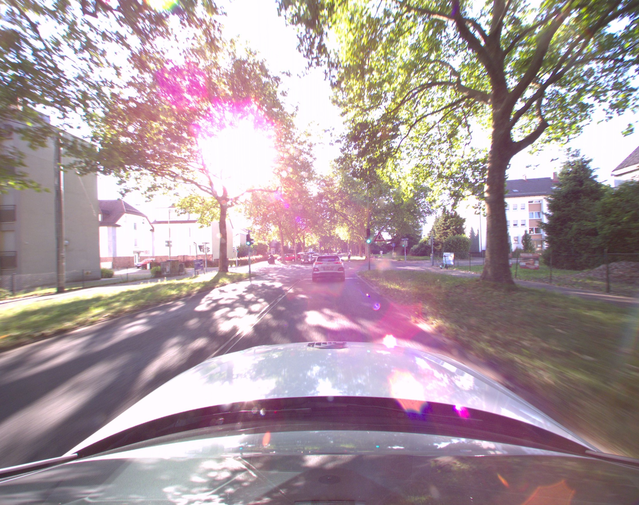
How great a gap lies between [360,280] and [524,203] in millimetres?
43367

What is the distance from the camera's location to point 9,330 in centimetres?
467

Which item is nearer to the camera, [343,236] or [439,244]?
[439,244]

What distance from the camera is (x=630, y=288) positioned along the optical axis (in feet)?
32.1

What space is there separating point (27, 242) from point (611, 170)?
4058 cm

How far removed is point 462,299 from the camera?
20.9ft

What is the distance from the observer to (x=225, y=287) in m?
12.0

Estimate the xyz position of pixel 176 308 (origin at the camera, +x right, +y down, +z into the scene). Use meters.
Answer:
(-4.36, 1.69, 7.10)

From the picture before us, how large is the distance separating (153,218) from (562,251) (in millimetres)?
52131

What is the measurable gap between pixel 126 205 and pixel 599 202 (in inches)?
2460

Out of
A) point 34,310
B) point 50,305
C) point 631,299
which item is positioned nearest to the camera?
point 34,310

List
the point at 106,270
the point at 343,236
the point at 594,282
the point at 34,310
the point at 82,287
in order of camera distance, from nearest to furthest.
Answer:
1. the point at 34,310
2. the point at 594,282
3. the point at 82,287
4. the point at 106,270
5. the point at 343,236

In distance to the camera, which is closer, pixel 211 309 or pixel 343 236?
pixel 211 309

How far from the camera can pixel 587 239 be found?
15.6 meters

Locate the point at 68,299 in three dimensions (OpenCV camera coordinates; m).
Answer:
(-9.71, 1.81, 9.08)

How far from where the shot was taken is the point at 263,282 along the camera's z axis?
43.6ft

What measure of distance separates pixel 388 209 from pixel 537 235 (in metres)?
27.5

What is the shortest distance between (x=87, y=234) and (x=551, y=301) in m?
26.5

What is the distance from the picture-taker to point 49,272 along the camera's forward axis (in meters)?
15.5

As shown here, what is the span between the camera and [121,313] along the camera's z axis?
6.48 metres

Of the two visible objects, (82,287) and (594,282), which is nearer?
(594,282)

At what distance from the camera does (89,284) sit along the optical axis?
51.8 feet

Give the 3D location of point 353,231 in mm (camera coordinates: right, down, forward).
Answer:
(7468, -4799, 60926)
